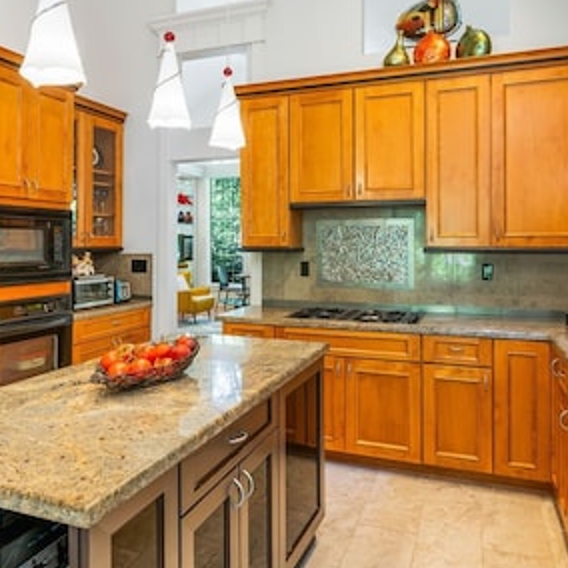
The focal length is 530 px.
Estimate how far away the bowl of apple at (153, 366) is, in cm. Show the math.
Endpoints: (93, 374), (198, 352)
Real span ≈ 34.1 cm
Span in pixels = sqrt((198 - 93)^2 + (374 - 352)^2) = 107 px
Distance from the camera = focal length * real span / span in pixels = 530 * 34.1 / 107 = 168.9 cm
